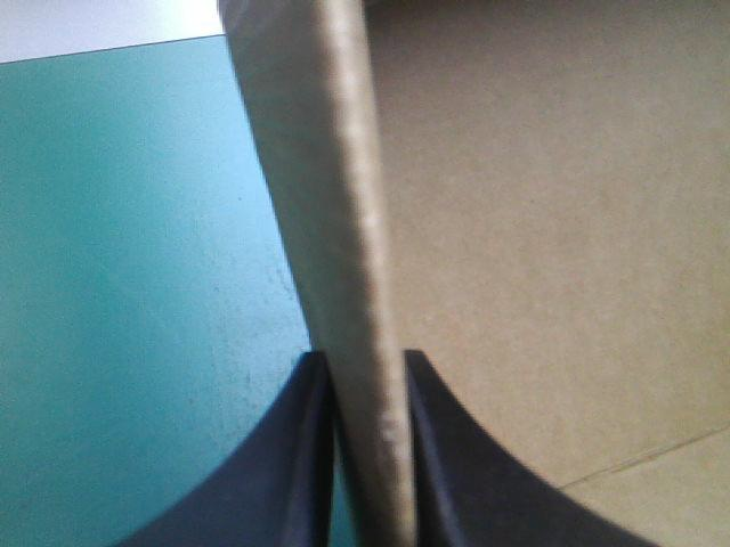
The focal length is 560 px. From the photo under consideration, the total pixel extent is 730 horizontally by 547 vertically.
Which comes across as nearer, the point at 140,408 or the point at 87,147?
the point at 140,408

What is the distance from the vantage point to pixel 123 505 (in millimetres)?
340

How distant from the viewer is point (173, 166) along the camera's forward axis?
1.484 feet

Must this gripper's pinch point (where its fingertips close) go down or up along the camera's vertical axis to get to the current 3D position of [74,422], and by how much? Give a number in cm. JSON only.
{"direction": "down", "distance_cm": 8.0}

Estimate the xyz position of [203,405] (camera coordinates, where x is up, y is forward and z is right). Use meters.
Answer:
(-0.105, 0.371, -0.103)

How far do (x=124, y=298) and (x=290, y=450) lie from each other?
0.356 meters

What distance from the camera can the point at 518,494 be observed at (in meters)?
0.068

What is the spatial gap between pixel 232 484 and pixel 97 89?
482mm

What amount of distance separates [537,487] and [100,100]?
1.613 feet

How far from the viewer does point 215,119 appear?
1.563 ft

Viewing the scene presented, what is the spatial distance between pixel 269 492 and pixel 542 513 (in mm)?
32

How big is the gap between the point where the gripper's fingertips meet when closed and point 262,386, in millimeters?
276

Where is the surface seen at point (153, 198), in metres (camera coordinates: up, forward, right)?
(0.036, 0.437, -0.160)

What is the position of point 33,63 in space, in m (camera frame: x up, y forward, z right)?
(0.155, 0.483, -0.276)

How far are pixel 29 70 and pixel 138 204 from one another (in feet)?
0.543

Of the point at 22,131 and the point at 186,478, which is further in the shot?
the point at 22,131

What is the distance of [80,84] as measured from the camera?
0.478 metres

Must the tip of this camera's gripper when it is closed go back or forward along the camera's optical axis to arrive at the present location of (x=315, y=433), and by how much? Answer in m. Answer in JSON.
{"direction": "back", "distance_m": 0.035}

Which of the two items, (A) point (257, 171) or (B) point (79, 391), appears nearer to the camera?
(B) point (79, 391)

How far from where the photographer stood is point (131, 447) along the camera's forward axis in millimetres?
355

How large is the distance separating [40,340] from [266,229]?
0.169 metres

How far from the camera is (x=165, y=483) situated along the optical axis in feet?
1.142

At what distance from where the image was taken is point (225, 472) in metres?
0.075

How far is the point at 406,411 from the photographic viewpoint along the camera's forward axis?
0.302 feet

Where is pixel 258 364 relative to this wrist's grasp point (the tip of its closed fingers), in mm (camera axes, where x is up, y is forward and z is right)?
(-50, 267, -71)
